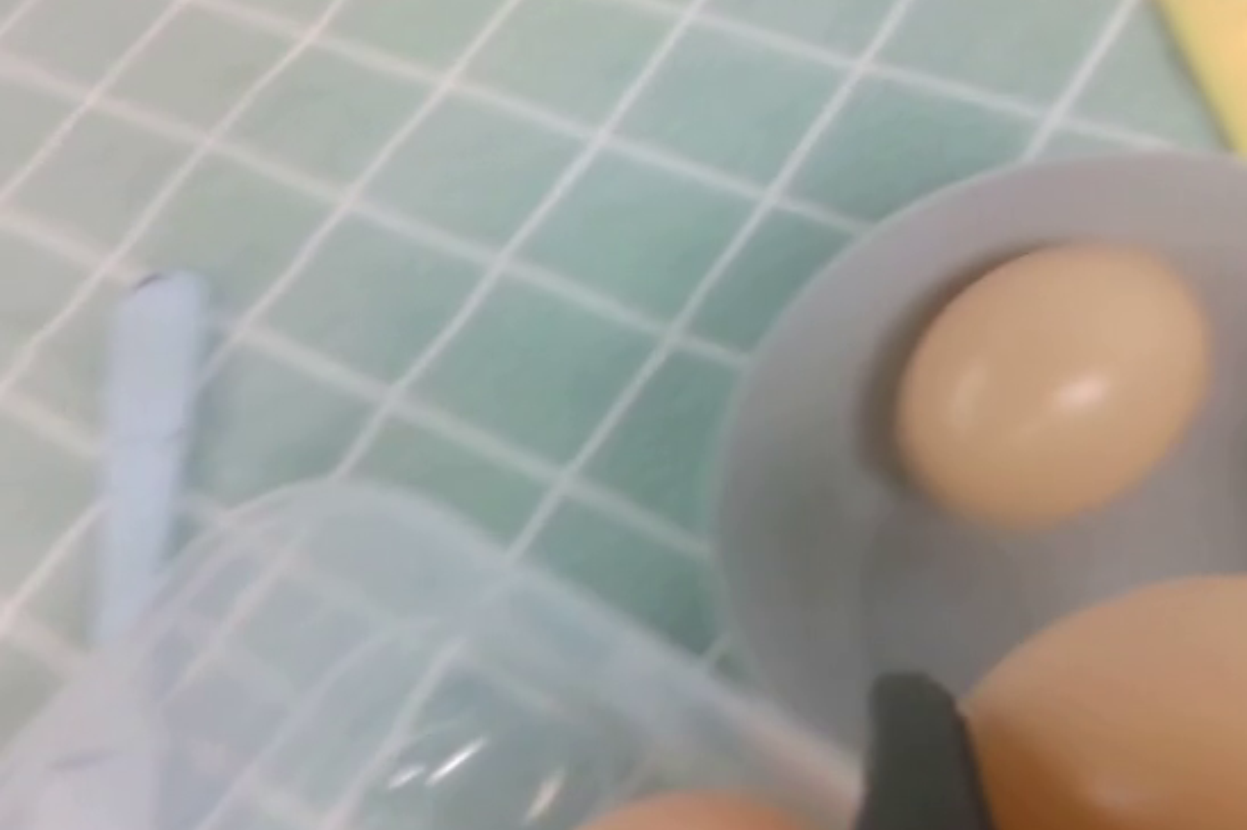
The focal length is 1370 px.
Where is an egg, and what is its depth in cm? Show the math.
Pixel: (1054, 383)
Opposite edges: (935, 500), (1170, 266)
Apparent span = √((1170 − 935)² + (500 − 266)²) = 332 px
Actual span ≈ 5.2 cm
Distance from the camera = focal length × actual span ÷ apparent span = 1370 × 5.2 ÷ 332 = 21.5 cm
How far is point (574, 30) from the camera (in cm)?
30.3
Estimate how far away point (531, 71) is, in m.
0.30
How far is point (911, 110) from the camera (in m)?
0.27
